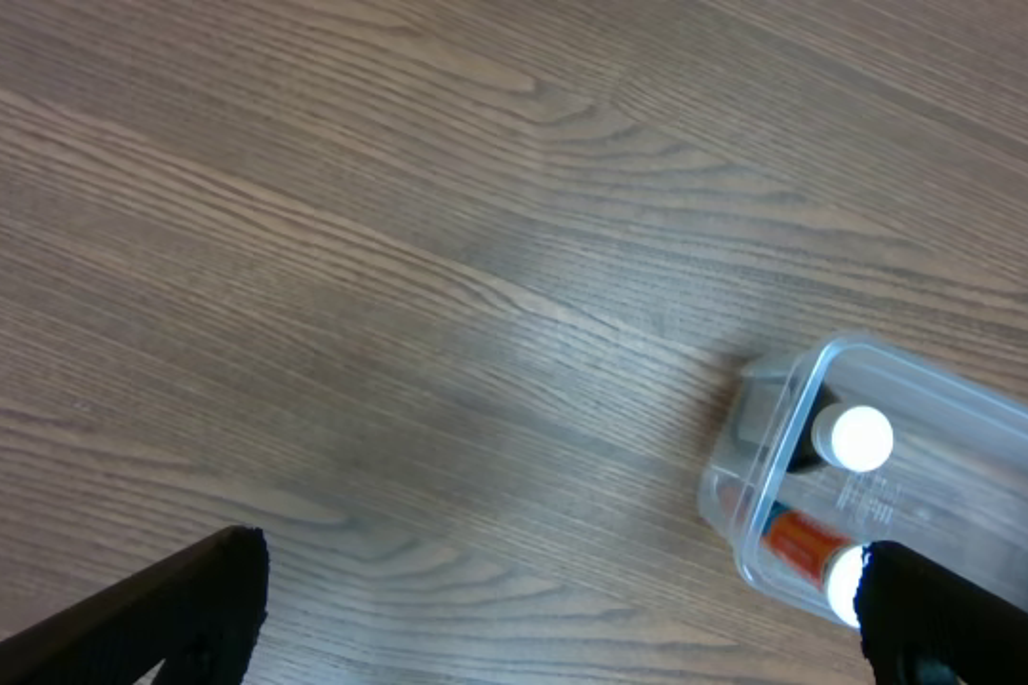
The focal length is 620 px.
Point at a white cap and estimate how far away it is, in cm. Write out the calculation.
Position in the image: (851, 427)
Endpoints: (850, 468), (855, 406)
Apparent size = sqrt((855 - 850)^2 + (468 - 406)^2) = 62 px
True size: about 2.8 cm
Depth = focal length * true size / apparent size = 620 * 2.8 / 62 = 28.0 cm
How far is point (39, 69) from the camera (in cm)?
34.0
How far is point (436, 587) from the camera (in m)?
0.364
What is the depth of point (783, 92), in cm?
39.4
